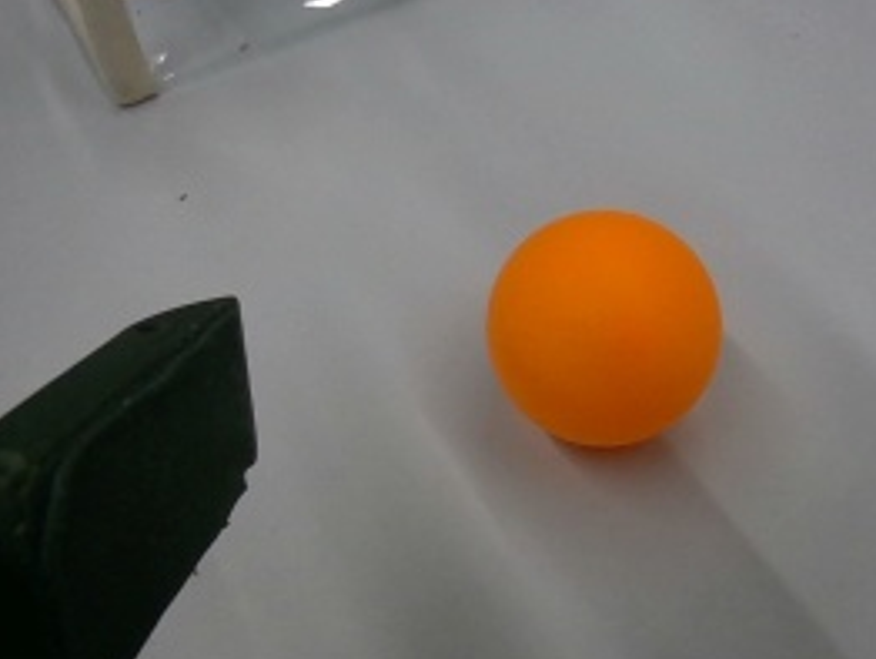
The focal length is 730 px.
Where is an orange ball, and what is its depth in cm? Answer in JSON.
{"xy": [603, 309], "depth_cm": 11.0}
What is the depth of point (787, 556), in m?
0.125
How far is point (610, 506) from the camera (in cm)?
13.0
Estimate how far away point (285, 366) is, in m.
0.145
